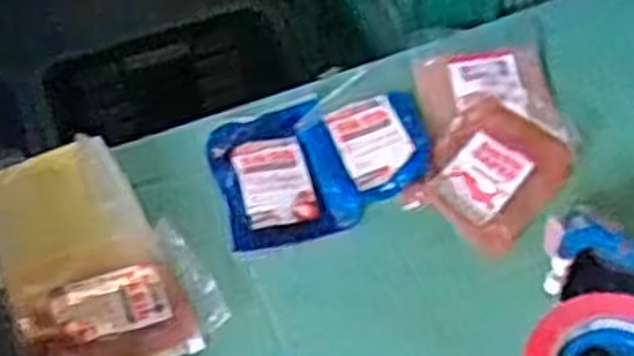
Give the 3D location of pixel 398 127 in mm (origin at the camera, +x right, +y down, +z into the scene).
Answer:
(60, -38, 741)

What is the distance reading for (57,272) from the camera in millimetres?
676

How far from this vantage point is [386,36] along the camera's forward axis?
96.5 centimetres

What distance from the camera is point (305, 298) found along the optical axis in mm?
690

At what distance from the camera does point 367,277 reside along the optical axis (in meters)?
0.697

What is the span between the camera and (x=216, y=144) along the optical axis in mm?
754

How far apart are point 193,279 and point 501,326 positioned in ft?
0.697

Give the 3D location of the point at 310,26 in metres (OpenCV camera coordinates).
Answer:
(-0.008, -0.185, 1.213)

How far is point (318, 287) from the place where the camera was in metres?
0.694

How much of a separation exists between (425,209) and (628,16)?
0.822 ft

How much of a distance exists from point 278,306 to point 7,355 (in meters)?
0.194

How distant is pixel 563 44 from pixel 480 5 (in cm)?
7.3

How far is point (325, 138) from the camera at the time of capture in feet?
2.440

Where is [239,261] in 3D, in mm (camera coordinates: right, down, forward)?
(-55, 59, 700)

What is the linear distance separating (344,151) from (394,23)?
241 mm

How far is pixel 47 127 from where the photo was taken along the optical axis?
4.088 ft

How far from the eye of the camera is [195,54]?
1.433 metres

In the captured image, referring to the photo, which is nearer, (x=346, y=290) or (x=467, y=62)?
(x=346, y=290)

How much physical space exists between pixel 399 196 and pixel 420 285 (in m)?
0.070

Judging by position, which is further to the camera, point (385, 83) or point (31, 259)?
point (385, 83)
